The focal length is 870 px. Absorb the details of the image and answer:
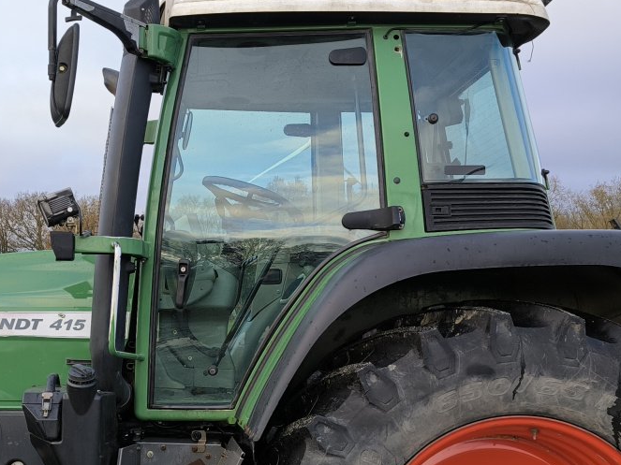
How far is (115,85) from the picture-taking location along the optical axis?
317 centimetres

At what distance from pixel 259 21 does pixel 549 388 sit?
1453mm

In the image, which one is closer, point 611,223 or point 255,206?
point 255,206

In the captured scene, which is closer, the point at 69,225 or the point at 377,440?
the point at 377,440

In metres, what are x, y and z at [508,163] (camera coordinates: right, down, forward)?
(0.65, -0.22, 3.09)

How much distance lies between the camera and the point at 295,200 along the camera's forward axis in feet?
9.71

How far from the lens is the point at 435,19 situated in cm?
304

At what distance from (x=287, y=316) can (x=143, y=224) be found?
1.94ft

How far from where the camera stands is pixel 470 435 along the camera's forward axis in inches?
105

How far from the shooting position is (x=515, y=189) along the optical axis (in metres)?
3.03

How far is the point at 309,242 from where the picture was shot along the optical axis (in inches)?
115

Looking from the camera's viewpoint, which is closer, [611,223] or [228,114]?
[228,114]

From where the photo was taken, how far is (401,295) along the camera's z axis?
285cm

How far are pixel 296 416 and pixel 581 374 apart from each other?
880 mm

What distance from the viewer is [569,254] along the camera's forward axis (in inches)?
107

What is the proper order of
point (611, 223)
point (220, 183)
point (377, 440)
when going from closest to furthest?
point (377, 440), point (220, 183), point (611, 223)

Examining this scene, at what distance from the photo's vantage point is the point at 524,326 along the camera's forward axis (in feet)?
8.82

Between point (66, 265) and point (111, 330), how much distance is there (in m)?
0.60

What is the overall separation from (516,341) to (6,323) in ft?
5.68

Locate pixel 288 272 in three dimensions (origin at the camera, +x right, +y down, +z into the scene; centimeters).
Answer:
(-8, 14, 291)

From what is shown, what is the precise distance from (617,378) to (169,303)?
1383mm

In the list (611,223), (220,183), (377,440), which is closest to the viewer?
(377,440)

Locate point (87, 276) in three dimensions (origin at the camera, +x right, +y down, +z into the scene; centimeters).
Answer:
(-82, 16, 313)
